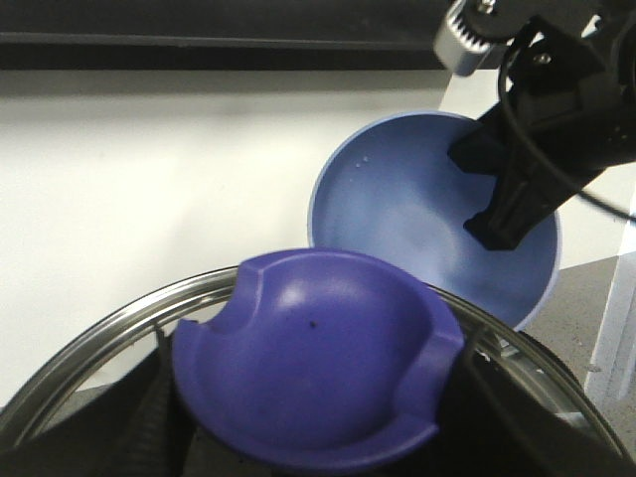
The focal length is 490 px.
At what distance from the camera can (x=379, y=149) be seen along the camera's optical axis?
0.323 meters

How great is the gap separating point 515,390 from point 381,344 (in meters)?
0.031

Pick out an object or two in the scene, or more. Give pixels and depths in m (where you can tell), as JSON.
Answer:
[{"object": "glass lid", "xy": [79, 348]}, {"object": "purple knob", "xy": [308, 383], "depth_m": 0.104}]

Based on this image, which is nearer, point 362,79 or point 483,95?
point 362,79

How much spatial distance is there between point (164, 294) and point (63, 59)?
0.231 metres

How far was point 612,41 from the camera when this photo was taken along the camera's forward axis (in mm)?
216

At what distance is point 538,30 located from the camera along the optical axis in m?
0.219

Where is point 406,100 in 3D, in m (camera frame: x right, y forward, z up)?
(0.098, 0.543, 0.130)

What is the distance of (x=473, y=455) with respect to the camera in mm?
89

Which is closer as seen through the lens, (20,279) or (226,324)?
(226,324)

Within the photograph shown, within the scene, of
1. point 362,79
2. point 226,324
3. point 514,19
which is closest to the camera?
point 226,324

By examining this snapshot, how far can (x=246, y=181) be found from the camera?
0.491m

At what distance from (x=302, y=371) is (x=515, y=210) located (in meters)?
0.180

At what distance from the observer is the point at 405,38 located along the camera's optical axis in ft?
1.489

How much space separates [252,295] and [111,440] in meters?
0.044

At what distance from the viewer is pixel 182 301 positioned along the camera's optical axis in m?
0.186

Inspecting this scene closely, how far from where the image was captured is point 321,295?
12.0 cm

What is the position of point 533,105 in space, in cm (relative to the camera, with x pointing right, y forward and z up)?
(10.7, 24.6, 5.6)
